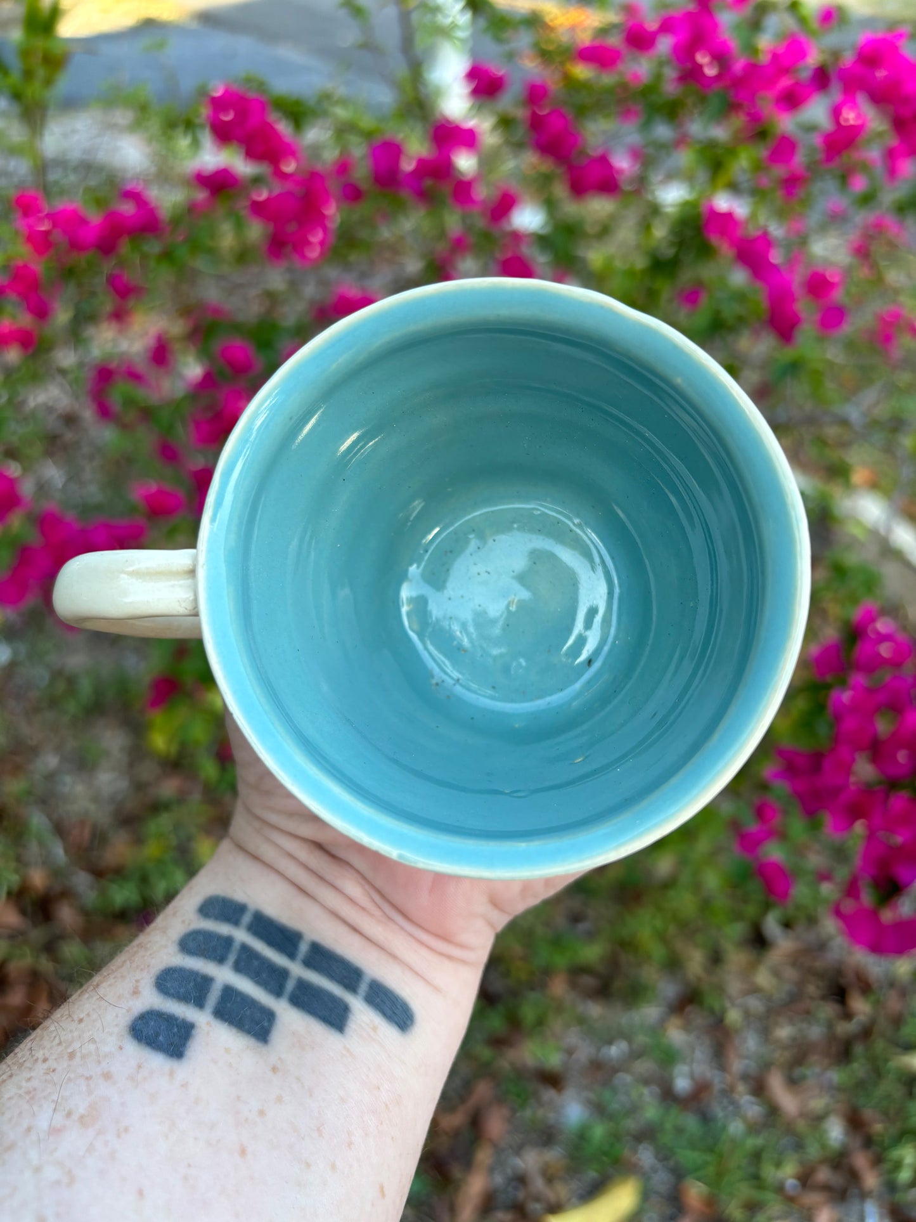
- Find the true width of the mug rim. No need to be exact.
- I'd say 9 cm.
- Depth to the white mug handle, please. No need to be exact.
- The depth is 17 cm.
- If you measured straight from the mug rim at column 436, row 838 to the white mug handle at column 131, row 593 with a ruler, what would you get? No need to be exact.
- It comes to 6 cm.
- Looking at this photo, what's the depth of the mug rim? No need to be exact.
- Looks like 17 cm.
